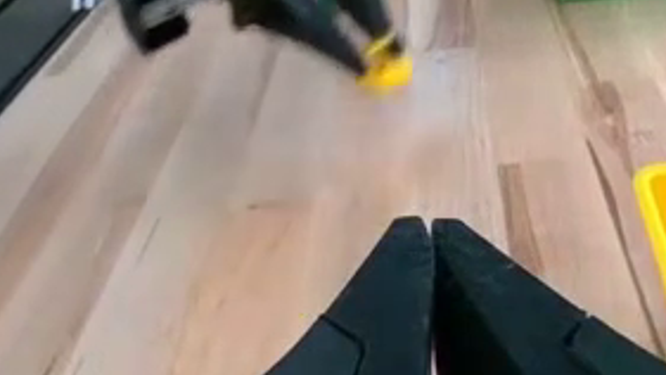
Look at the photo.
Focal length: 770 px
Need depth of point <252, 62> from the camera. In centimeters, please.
50.8

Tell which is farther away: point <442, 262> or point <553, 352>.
point <442, 262>

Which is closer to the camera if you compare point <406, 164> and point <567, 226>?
point <567, 226>

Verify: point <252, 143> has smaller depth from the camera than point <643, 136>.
no

